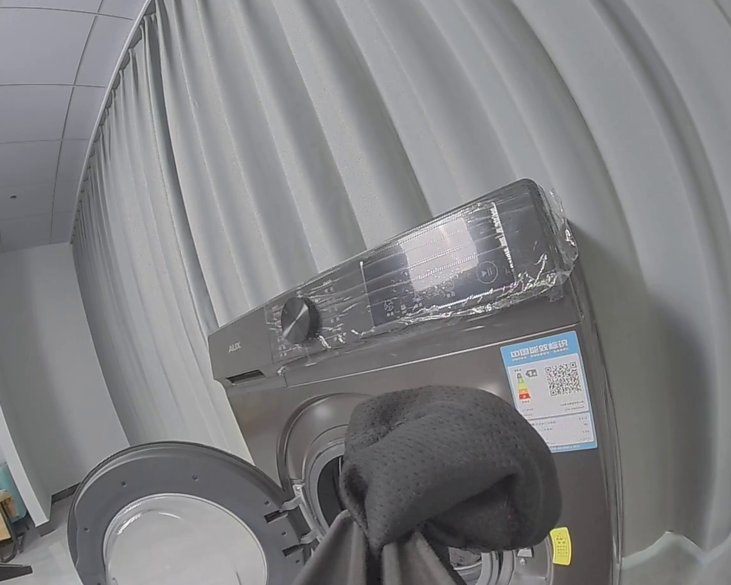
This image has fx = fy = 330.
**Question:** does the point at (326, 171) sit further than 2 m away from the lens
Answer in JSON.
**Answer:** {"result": false}

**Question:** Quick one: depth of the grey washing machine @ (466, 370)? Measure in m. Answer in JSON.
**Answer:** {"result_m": 0.307}

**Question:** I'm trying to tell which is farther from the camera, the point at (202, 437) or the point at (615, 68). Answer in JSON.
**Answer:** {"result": "point at (202, 437)"}

